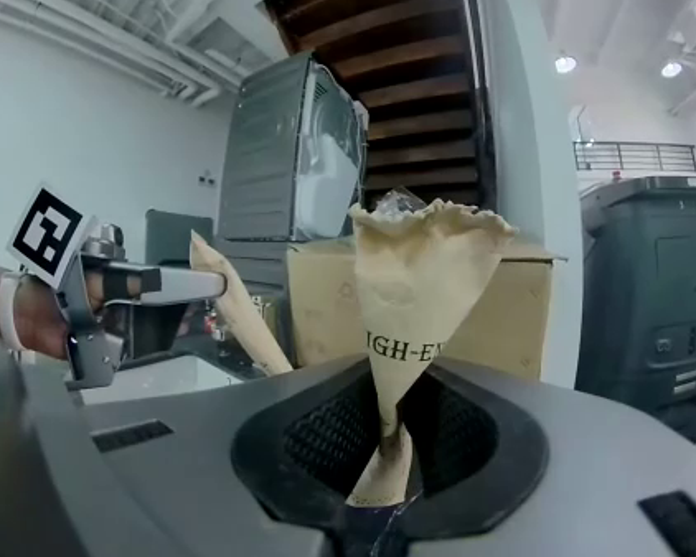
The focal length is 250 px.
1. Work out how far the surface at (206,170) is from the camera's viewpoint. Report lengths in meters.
2.336 meters
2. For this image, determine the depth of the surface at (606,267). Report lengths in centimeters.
50.9 centimeters
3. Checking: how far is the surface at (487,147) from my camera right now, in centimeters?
158.4 centimeters
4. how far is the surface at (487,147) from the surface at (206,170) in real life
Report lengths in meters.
2.686 meters
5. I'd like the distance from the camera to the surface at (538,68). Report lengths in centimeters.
39.5 centimeters
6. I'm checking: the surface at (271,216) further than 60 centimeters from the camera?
Yes
